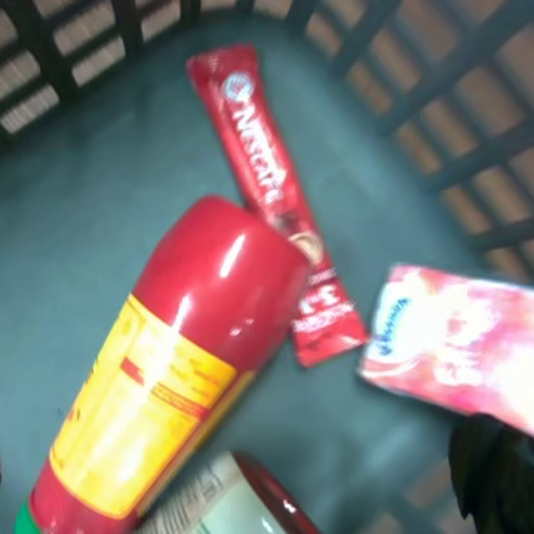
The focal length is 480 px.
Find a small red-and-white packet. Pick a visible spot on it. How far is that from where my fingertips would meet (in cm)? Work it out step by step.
Where the fingertips would meet: at (226, 439), depth: about 9.5 cm
Small red-and-white packet: at (221, 68), depth: about 22.6 cm
Ahead = object depth - fingertip depth = 22.6 - 9.5 = 13.1 cm
Right of the fingertips: about -0.3 cm
Down from the fingertips: about -12.8 cm
Straight-line distance = sqrt(ahead^2 + right^2 + down^2) = sqrt(13.1^2 + (-0.3)^2 + (-12.8)^2) = 18.3 cm
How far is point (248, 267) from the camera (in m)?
0.16
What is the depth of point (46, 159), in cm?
22.1
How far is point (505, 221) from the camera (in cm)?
20.2
